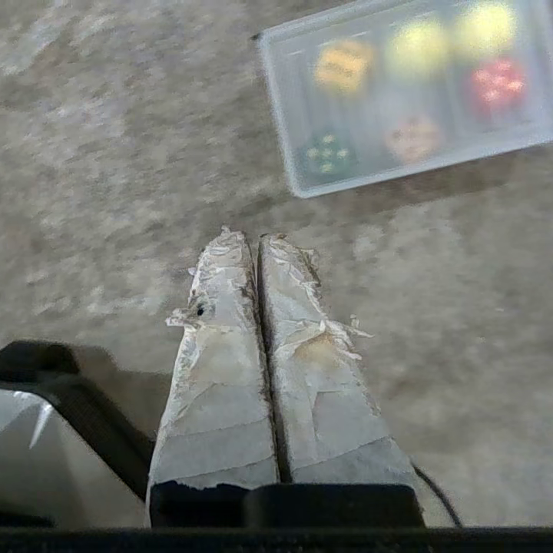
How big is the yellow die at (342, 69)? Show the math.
Real size ~ 5.7 cm
Endpoints: (335, 91), (353, 40)
Size in pixels = sqrt((353 - 335)**2 + (91 - 40)**2) = 54 px
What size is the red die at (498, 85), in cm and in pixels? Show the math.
Real size ~ 5.1 cm
Endpoints: (490, 61), (506, 108)
Size in pixels = sqrt((506 - 490)**2 + (108 - 61)**2) = 50 px
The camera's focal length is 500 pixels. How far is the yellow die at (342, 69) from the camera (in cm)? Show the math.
Distance = focal length * real size / size in pixels = 500 * 5.7 / 54 = 52.8 cm
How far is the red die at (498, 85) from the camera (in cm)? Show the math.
Distance = focal length * real size / size in pixels = 500 * 5.1 / 50 = 51.0 cm
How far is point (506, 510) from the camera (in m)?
0.562
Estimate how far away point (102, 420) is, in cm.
42.4
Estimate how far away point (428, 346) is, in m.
0.574
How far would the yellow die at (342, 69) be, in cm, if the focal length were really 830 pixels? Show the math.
Distance = focal length * real size / size in pixels = 830 * 5.7 / 54 = 87.6 cm
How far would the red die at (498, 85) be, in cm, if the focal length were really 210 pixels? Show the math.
Distance = focal length * real size / size in pixels = 210 * 5.1 / 50 = 21.4 cm
